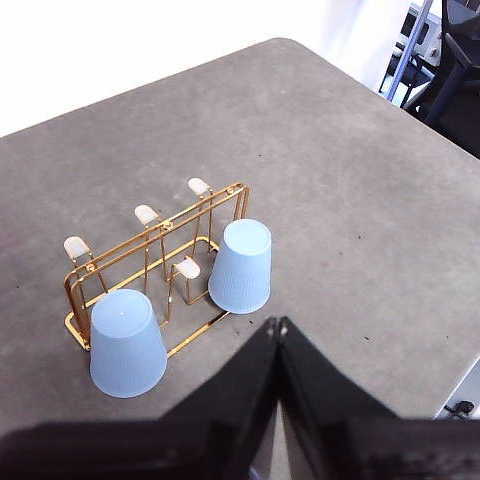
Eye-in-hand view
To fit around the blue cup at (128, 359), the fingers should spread 0.07 meters.
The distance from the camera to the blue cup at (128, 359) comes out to 0.46 meters.
